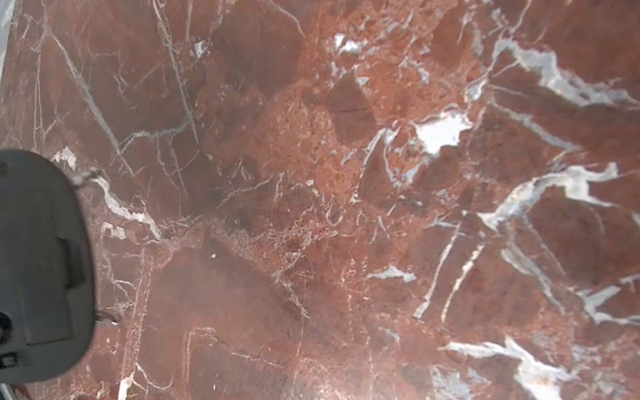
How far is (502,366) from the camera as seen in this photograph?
172 mm

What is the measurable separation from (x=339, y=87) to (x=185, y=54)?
130 mm

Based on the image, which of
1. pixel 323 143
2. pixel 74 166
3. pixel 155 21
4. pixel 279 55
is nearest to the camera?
pixel 323 143

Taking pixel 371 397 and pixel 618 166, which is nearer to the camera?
pixel 618 166

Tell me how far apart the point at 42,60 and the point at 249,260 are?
354mm

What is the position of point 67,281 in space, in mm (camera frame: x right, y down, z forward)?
(-98, 29, 169)

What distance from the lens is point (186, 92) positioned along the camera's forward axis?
12.02 inches

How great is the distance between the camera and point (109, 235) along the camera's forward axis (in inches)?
13.52

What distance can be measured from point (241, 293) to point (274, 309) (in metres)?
0.025

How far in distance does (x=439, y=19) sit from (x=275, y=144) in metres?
0.094

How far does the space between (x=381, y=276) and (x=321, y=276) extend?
32mm

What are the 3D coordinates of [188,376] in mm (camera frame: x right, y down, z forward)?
(-81, 101, 271)

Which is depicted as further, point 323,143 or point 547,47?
point 323,143

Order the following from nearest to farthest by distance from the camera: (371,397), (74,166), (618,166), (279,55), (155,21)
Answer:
(618,166) → (371,397) → (279,55) → (155,21) → (74,166)

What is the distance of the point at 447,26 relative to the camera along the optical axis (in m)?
0.204

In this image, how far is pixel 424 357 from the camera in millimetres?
189

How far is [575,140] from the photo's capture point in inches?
6.73

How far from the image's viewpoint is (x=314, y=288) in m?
0.225

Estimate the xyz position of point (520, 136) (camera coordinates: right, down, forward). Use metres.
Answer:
(0.070, -0.020, 0.181)

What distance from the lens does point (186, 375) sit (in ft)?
0.892

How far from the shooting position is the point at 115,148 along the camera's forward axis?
0.352m

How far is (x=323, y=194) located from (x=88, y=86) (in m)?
0.271

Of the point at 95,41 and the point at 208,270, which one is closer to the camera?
the point at 208,270
